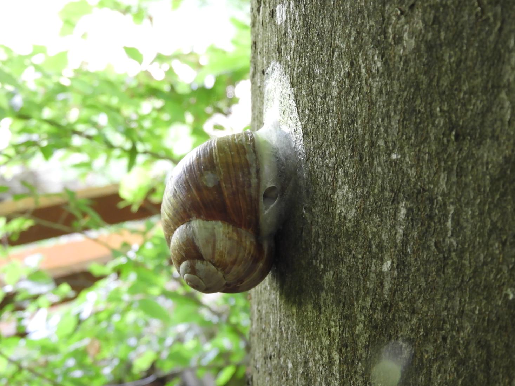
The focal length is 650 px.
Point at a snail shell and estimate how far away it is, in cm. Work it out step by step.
Location: (228, 209)
Endpoints: (199, 291), (255, 132)
Size in pixels = sqrt((255 - 199)**2 + (291 - 132)**2) = 169 px
Real size ~ 4.0 cm
Depth = focal length * real size / size in pixels = 650 * 4.0 / 169 = 15.4 cm
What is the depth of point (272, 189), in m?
0.15
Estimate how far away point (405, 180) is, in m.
0.13
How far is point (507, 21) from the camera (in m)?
0.12
